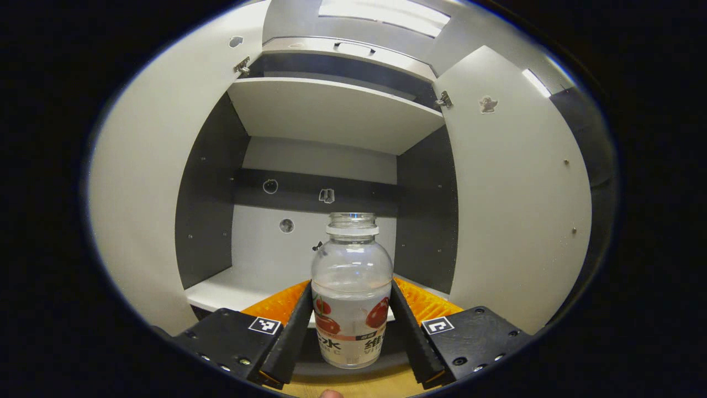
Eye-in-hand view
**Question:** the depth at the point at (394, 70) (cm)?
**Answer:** 32.7 cm.

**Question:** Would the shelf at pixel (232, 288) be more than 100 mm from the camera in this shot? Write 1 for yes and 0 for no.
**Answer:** 1

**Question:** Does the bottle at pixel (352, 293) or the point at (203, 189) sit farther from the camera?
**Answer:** The point at (203, 189).

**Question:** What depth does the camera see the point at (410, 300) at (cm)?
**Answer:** 9.8 cm.

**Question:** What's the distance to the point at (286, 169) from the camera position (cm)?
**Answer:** 43.9 cm.

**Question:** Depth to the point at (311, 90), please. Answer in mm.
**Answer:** 264 mm.

